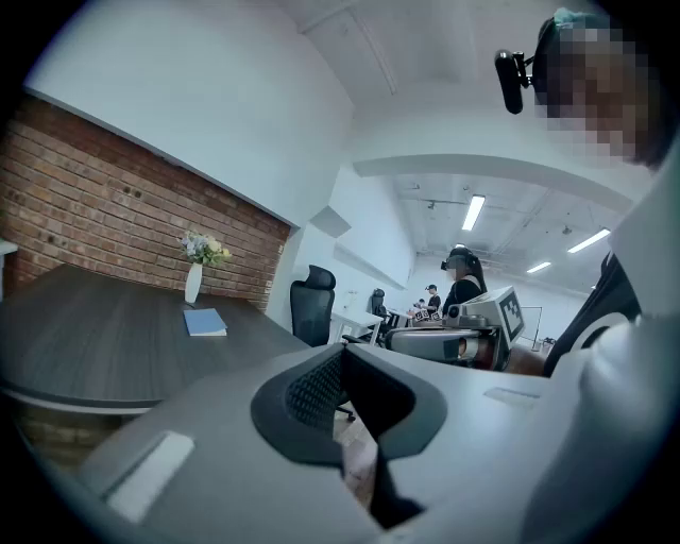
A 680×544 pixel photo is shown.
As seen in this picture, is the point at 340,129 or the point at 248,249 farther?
the point at 340,129

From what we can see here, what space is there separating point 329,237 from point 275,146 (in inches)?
34.49

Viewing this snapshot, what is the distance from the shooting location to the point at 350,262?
7.652 ft

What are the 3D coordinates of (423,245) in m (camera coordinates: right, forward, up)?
(2.650, 4.899, 0.771)

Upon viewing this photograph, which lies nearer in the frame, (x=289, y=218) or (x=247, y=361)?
(x=247, y=361)

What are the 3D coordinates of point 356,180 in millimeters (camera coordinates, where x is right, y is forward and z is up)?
(133, 1395, 844)

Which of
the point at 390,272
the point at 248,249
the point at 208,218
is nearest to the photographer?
the point at 208,218

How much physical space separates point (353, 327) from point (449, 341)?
1488mm

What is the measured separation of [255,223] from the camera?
1.060 metres

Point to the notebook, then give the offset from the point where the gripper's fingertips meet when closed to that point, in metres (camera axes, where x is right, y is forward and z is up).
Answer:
[205, 323], offset (-0.575, 0.419, -0.171)

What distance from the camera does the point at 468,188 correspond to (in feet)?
7.121

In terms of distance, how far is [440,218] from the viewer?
332.0 cm

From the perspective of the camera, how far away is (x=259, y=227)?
1.094 meters

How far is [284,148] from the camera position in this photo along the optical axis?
0.938 m

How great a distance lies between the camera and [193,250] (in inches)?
24.16

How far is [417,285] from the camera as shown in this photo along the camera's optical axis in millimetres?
4819

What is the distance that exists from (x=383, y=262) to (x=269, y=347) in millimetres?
2538

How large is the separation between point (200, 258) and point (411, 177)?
119.83 inches
